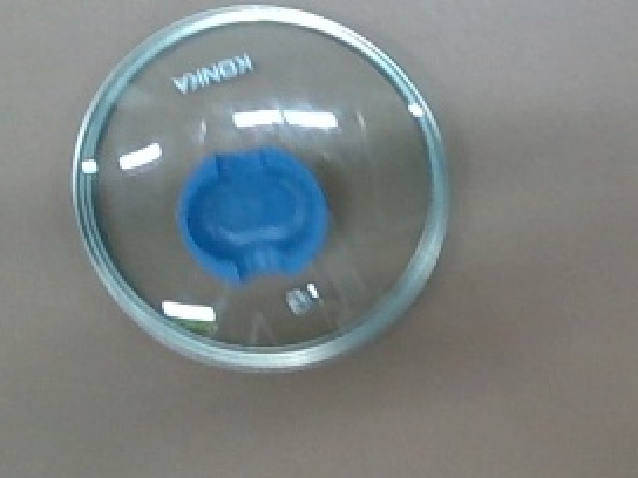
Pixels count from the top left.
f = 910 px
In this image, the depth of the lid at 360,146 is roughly 42.4 cm.
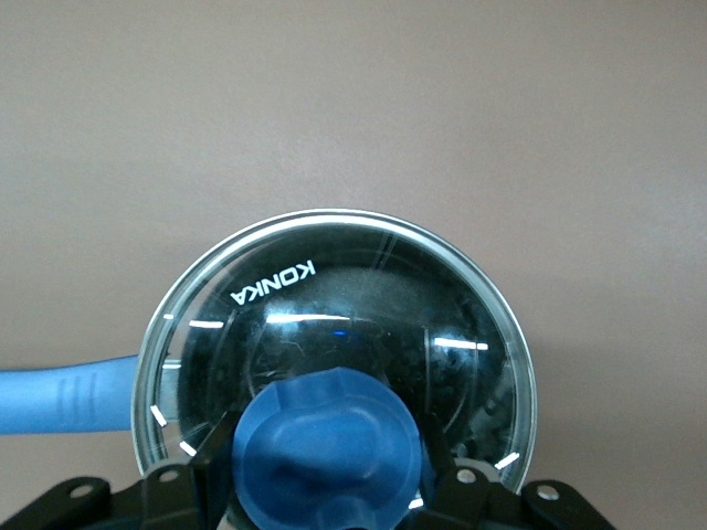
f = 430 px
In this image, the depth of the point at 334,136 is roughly 28.3 cm.
